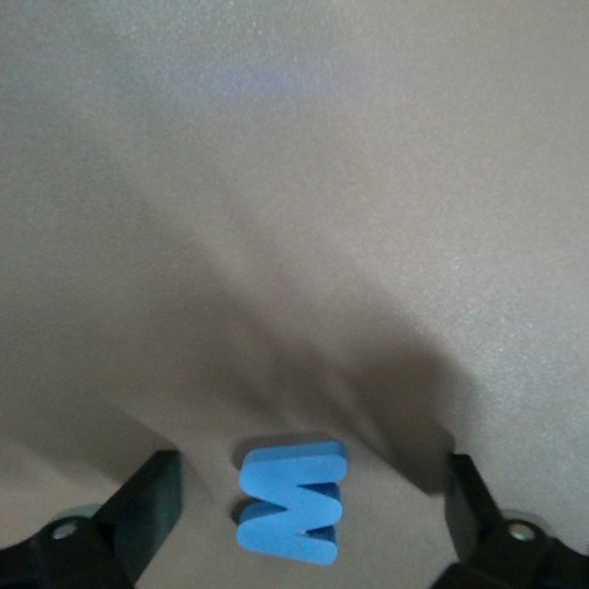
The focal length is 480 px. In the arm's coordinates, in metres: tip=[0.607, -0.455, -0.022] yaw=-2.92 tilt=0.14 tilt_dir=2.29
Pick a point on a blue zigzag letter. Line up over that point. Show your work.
Blue zigzag letter: at (287, 524)
Where the gripper would land: (315, 479)
Offset right in the image ≈ -0.008 m
Offset up in the image ≈ 0.002 m
Image right, in the arm's axes = (cos(yaw), sin(yaw)) = (cos(-2.92), sin(-2.92)) = (-0.976, -0.220)
Image up, in the arm's axes = (-sin(yaw), cos(yaw)) = (0.220, -0.976)
Move = offset right × image right + offset up × image up = -0.008 × (-0.976, -0.220) + 0.002 × (0.220, -0.976) = (0.008, 0.000) m
New position = tip + move = (0.607, -0.455) + (0.008, 0.000) = (0.615, -0.455) m
Length of the move = √(0.008² + 0.000²) = 0.008 m
Lined up to begin with (within 0.02 m)? 0.008 < 0.02, so yes
